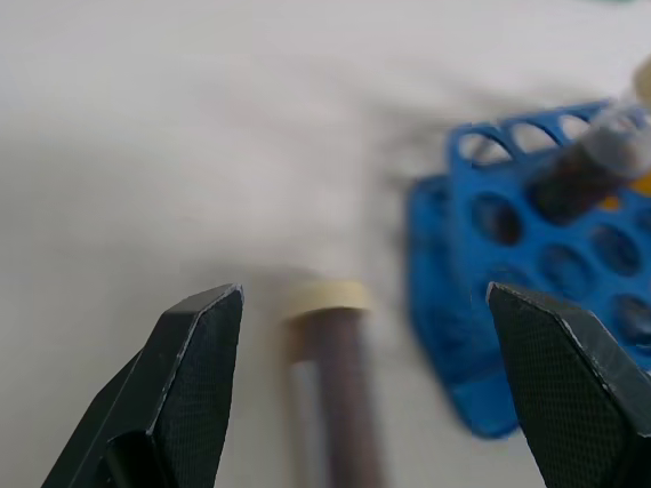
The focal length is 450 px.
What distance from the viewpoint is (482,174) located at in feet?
0.70

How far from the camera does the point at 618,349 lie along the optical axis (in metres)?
0.07

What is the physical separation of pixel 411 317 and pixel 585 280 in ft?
0.26

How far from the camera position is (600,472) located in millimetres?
63

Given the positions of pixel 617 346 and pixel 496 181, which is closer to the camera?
pixel 617 346

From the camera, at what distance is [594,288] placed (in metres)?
0.20

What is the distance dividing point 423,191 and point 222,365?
0.18 m

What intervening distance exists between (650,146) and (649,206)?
0.08m

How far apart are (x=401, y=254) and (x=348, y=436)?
0.331 ft

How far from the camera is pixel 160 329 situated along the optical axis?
74 mm

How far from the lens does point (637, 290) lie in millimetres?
206

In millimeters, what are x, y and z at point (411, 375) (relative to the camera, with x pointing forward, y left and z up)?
(199, -38, -58)

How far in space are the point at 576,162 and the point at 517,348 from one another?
0.428ft

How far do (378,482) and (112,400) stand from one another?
11.8cm

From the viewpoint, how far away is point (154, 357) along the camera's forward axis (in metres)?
0.07

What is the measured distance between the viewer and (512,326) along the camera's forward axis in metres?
0.09

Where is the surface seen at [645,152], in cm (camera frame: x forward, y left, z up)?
(16.9, -12.1, 3.5)

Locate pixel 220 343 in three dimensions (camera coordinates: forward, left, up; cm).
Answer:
(8.7, 2.0, -1.9)

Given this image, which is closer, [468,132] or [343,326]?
[343,326]

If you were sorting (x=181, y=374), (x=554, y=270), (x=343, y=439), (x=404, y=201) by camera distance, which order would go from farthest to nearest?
(x=404, y=201), (x=554, y=270), (x=343, y=439), (x=181, y=374)

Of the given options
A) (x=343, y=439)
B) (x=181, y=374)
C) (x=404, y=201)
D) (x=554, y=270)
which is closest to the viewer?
(x=181, y=374)

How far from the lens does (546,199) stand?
204mm

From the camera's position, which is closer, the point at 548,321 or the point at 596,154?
the point at 548,321
